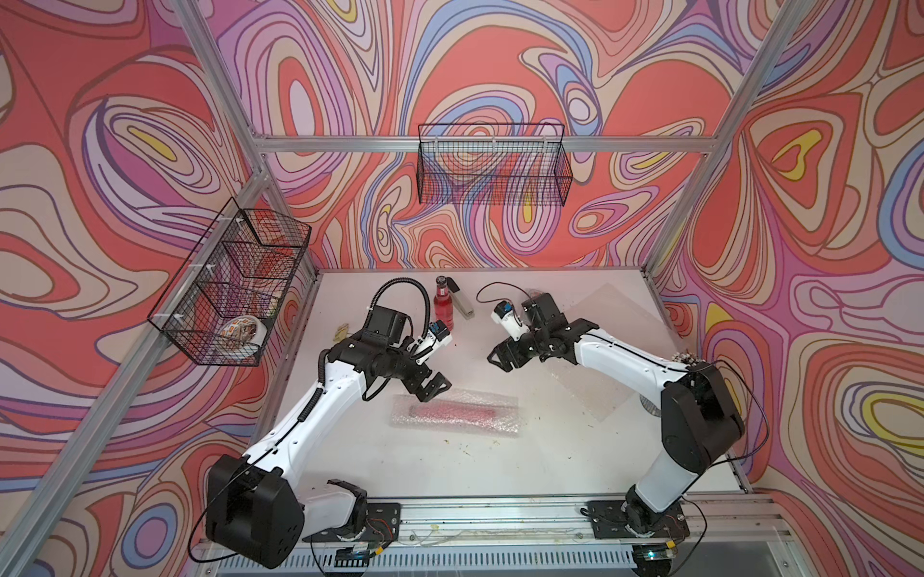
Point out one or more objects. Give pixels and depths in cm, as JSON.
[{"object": "patterned bowl in basket", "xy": [243, 335], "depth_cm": 73.2}]
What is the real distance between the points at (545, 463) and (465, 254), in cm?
70.1
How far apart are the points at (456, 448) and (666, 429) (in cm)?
49.8
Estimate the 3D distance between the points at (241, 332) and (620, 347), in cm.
73.6
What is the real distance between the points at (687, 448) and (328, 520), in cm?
55.7
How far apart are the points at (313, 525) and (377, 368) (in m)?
0.247
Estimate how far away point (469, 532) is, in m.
0.740
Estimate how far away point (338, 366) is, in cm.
54.4
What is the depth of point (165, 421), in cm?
65.9
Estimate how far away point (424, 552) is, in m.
0.717
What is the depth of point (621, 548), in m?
0.722
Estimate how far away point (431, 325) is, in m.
0.692
